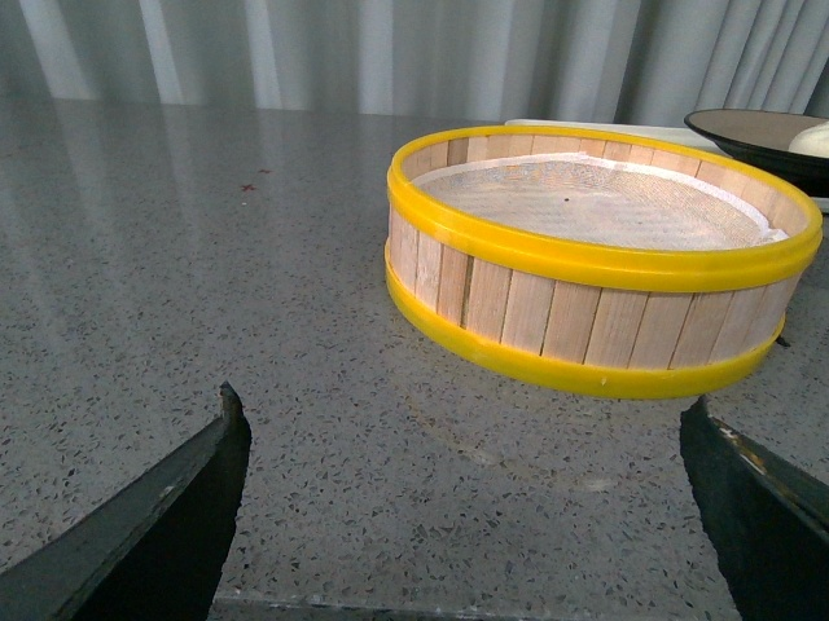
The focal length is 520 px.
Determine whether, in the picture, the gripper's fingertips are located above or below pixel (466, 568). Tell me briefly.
In the picture, the gripper's fingertips are above pixel (466, 568).
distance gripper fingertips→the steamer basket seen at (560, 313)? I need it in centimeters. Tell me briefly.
11.8 cm, roughly.
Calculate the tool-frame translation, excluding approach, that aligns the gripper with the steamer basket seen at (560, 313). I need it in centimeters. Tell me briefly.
Move the gripper 5.0 cm right and 3.2 cm down.
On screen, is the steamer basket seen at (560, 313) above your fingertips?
Yes.
